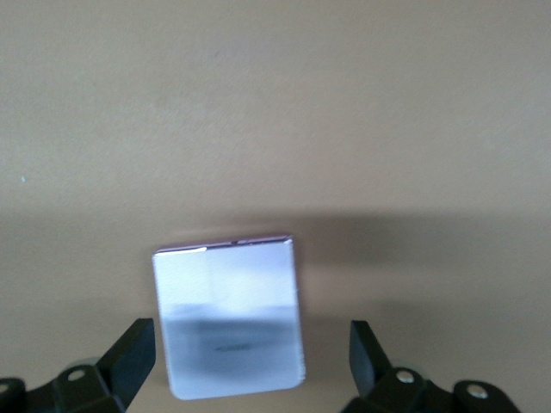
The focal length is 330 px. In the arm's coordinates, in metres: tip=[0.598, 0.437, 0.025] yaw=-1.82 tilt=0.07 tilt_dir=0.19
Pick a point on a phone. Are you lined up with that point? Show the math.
Phone: at (228, 296)
Spot straight below the gripper: (257, 321)
Gap right in the image ≈ -0.014 m
Gap up in the image ≈ 0.015 m
Image right, in the arm's axes = (cos(yaw), sin(yaw)) = (cos(-1.82), sin(-1.82)) = (-0.247, -0.969)
Image up, in the arm's axes = (-sin(yaw), cos(yaw)) = (0.969, -0.247)
Move = gap right × image right + gap up × image up = -0.014 × (-0.247, -0.969) + 0.015 × (0.969, -0.247) = (0.018, 0.010) m
New position = tip + move = (0.598, 0.437) + (0.018, 0.010) = (0.616, 0.447) m
Length of the move = √(0.018² + 0.010²) = 0.021 m
Lined up (within 0.02 m)? 0.021 ≥ 0.02, so no
